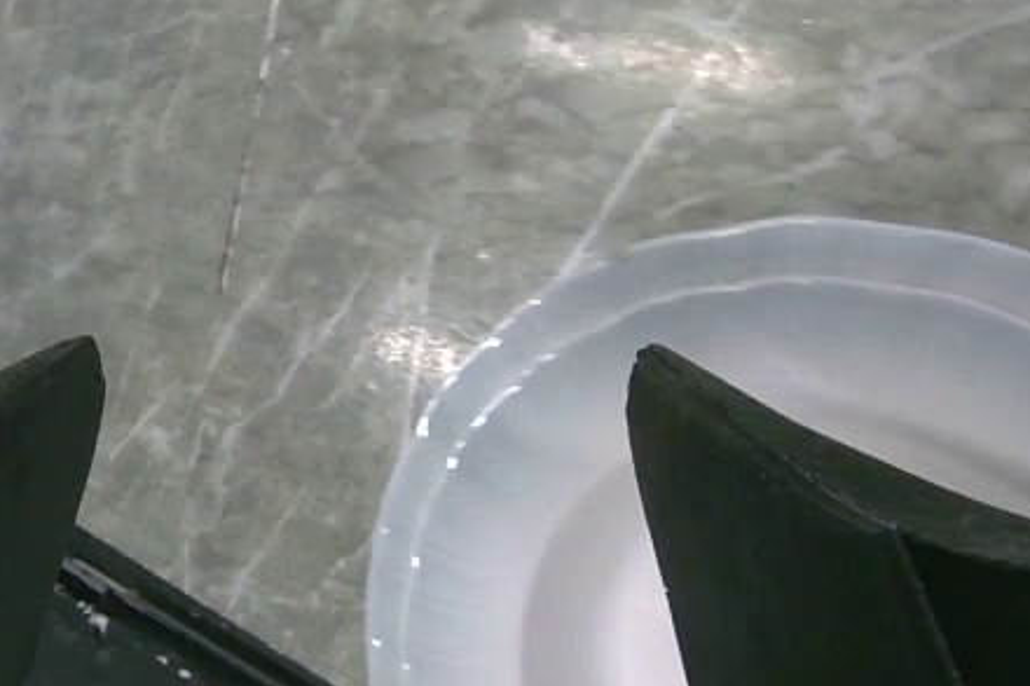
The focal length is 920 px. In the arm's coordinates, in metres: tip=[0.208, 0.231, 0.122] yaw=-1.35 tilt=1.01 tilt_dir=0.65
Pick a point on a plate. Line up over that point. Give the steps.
Plate: at (921, 345)
Going straight down, the gripper lands at: (540, 338)
Gap right in the image ~ 0.074 m
Gap up in the image ~ 0.003 m
Image right, in the arm's axes = (cos(yaw), sin(yaw)) = (cos(-1.35), sin(-1.35)) = (0.219, -0.976)
Image up, in the arm's axes = (-sin(yaw), cos(yaw)) = (0.976, 0.219)
Move = gap right * image right + gap up * image up = 0.074 * (0.219, -0.976) + 0.003 * (0.976, 0.219) = (0.019, -0.072) m
New position = tip + move = (0.208, 0.231) + (0.019, -0.072) = (0.227, 0.159) m
Distance to move = sqrt(0.019**2 + (-0.072)**2) = 0.074 m
Lined up already (within 0.02 m)? 0.074 >= 0.02, so no
